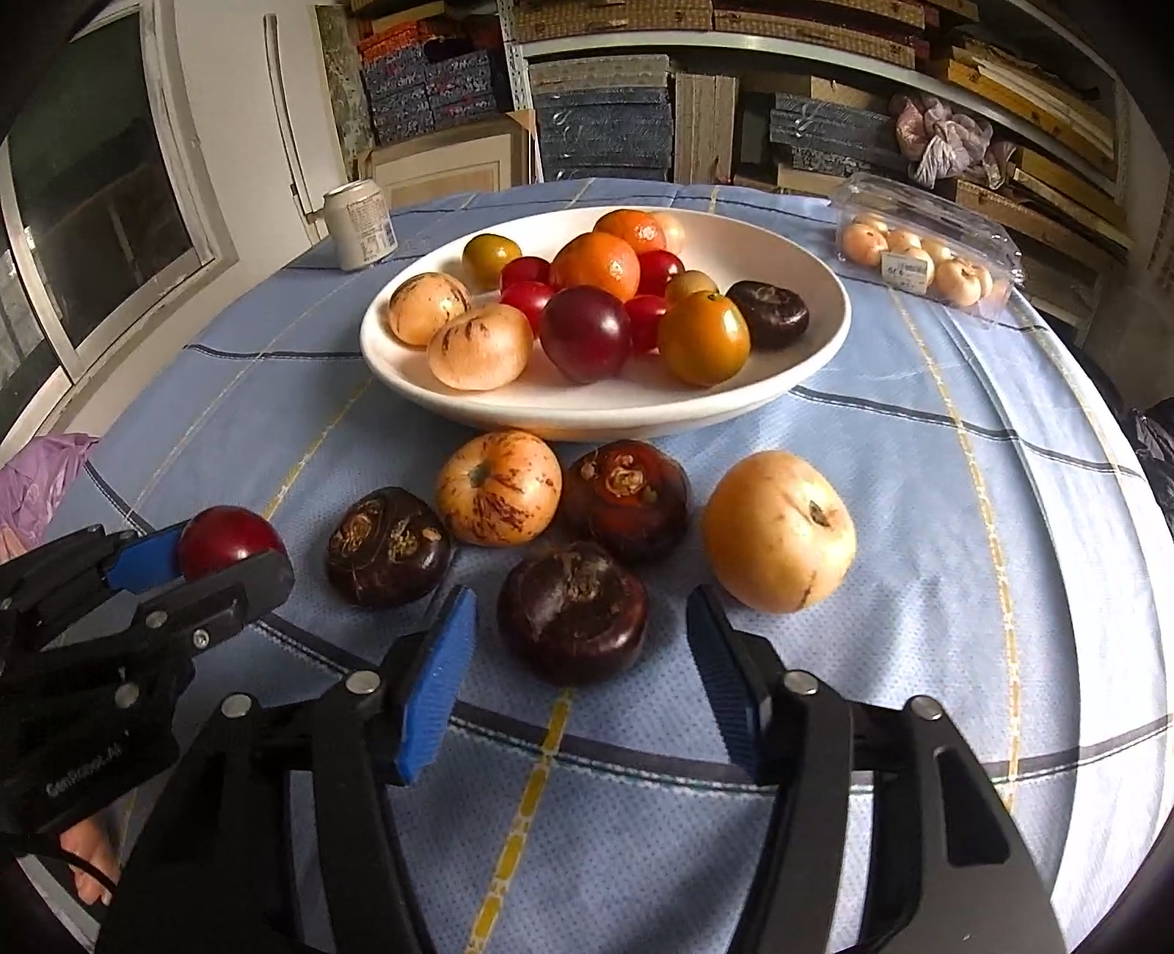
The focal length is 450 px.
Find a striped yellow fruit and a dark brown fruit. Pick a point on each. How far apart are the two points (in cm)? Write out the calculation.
Striped yellow fruit: at (499, 488), depth: about 13.1 cm
Dark brown fruit: at (572, 609), depth: about 11.4 cm
Gap in the image plane: about 3.8 cm
Depth gap = 13.1 - 11.4 = 1.7 cm
Straight-line distance = sqrt(gap in the image plane^2 + depth gap^2) = sqrt(3.8^2 + 1.7^2) = 4.2 cm
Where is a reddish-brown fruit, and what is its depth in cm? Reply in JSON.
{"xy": [625, 488], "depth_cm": 13.7}
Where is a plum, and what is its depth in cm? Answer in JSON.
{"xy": [231, 539], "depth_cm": 10.8}
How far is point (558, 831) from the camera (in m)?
0.092
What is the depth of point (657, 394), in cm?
18.5
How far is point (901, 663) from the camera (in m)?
0.107
